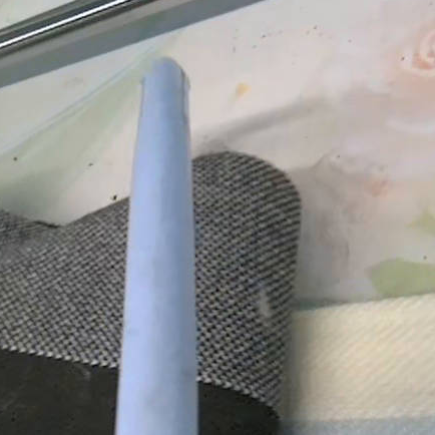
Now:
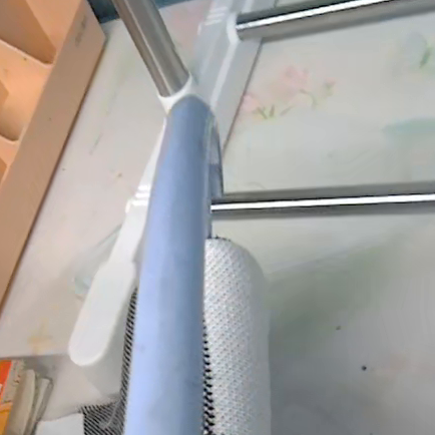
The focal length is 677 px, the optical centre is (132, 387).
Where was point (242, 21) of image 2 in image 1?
out of view
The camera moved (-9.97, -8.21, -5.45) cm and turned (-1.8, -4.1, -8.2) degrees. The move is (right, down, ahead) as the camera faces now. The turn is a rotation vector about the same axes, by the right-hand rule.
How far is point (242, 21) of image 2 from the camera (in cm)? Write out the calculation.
In image 1: out of view, so can't triangulate
Depth: about 49.4 cm
